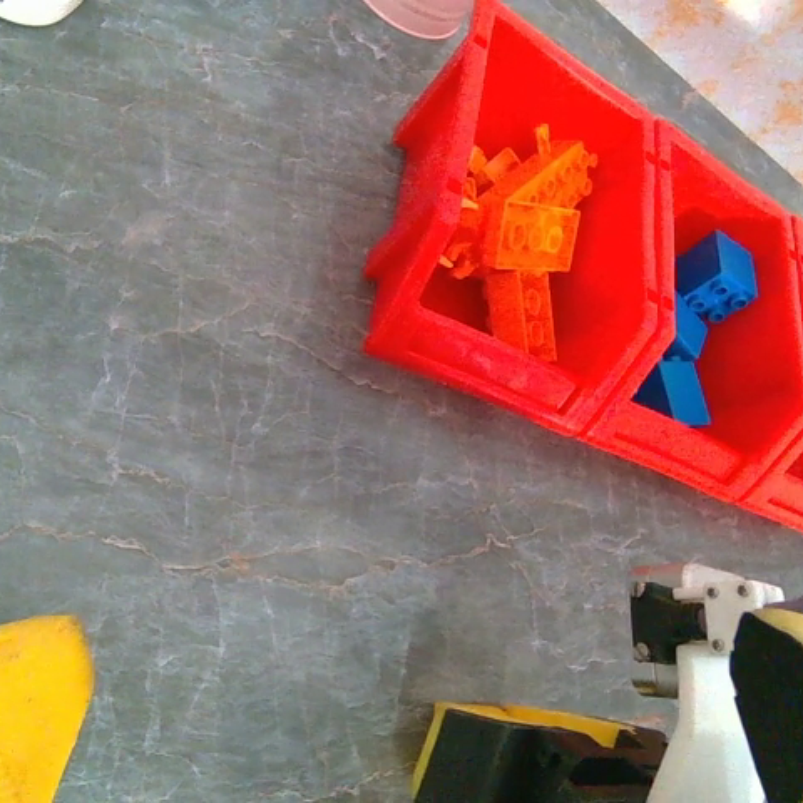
How far to the left or right of where the gripper is pointing is the blue brick at (716, 271)? Give it in cm. Just the number. Positive means right.
=> +18.0
14 cm forward along the gripper axis — would that still leave it short of the blue brick at (716, 271)? Write 1 for yes and 0 for no.
=> 1
